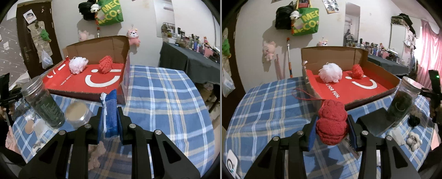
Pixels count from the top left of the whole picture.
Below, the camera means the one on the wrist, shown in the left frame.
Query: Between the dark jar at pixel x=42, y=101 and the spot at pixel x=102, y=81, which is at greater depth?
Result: The spot at pixel x=102, y=81
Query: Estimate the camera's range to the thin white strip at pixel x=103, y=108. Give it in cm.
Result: About 11.7 cm
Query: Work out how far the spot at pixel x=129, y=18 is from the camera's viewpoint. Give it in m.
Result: About 0.822 m
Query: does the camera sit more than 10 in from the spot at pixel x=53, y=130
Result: No
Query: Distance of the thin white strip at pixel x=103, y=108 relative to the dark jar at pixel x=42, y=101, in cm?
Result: About 12.4 cm
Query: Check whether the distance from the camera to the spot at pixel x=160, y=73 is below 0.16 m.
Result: No
